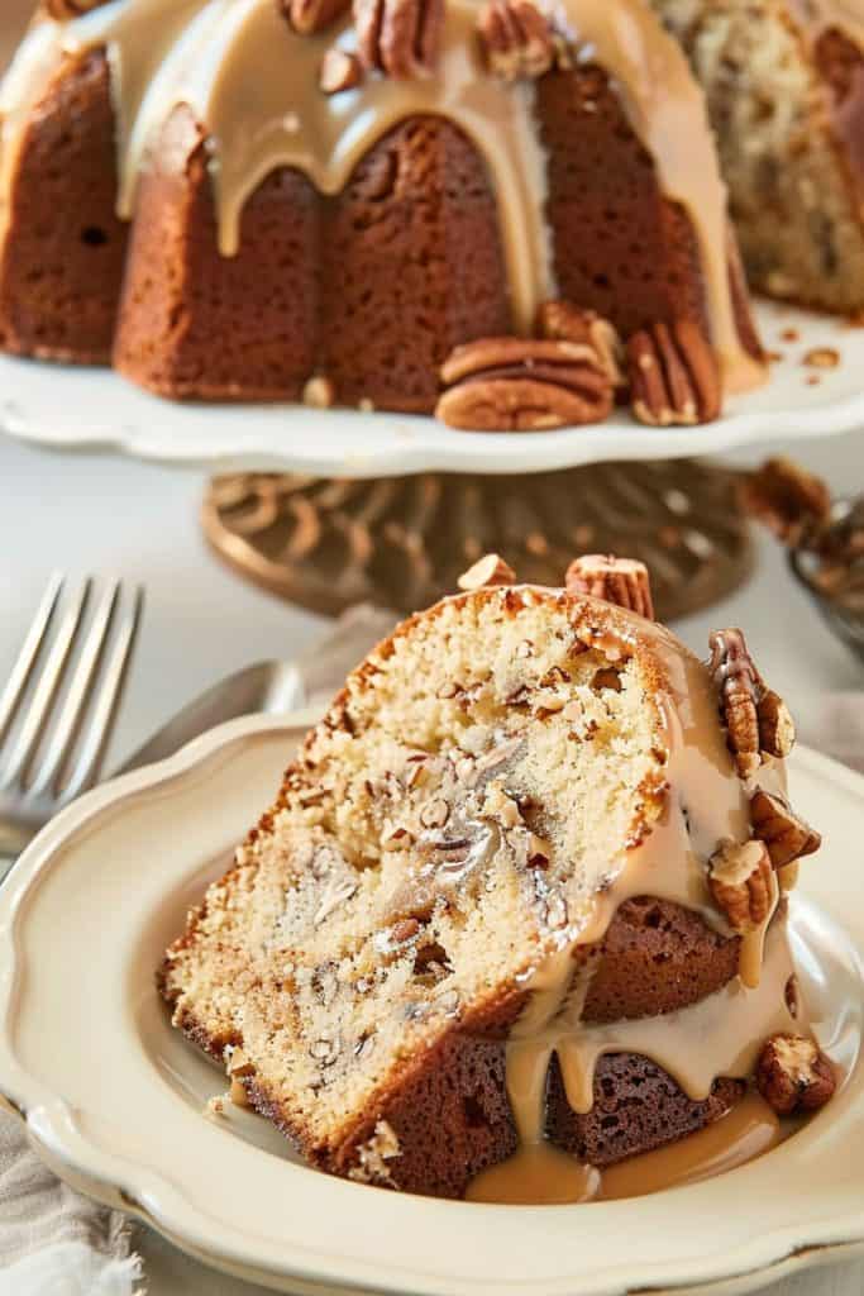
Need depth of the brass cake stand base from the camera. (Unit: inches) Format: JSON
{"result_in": 24.3}
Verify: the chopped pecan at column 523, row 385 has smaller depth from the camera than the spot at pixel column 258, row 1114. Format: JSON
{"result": false}
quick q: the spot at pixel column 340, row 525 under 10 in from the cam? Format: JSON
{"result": false}
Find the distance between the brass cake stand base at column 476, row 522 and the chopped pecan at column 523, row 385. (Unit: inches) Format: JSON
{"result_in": 3.5}
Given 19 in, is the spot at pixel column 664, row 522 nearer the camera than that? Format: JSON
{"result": false}
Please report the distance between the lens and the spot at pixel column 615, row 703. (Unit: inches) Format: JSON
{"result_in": 14.6}
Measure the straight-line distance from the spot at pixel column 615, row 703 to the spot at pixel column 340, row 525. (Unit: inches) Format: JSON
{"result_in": 9.9}
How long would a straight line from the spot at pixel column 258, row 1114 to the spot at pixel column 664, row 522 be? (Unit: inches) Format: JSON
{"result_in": 10.9}
